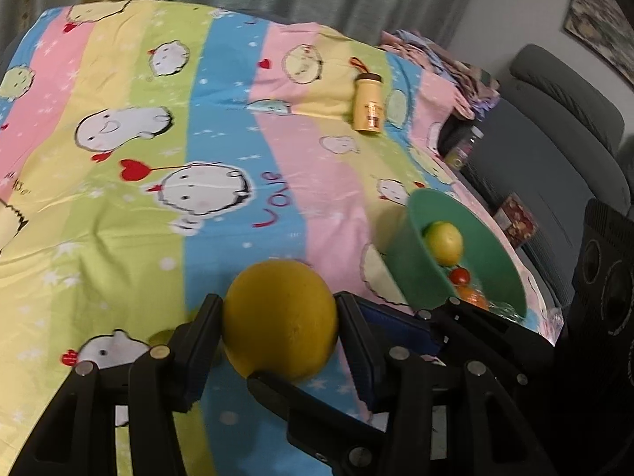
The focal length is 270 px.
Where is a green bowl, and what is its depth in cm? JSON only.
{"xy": [423, 281], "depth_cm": 21.6}
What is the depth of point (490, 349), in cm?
8.7
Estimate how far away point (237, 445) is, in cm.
14.3
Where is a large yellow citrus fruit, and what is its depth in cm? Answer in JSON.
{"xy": [278, 327], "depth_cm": 9.3}
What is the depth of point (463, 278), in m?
0.296
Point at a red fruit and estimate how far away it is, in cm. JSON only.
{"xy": [459, 275], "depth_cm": 29.9}
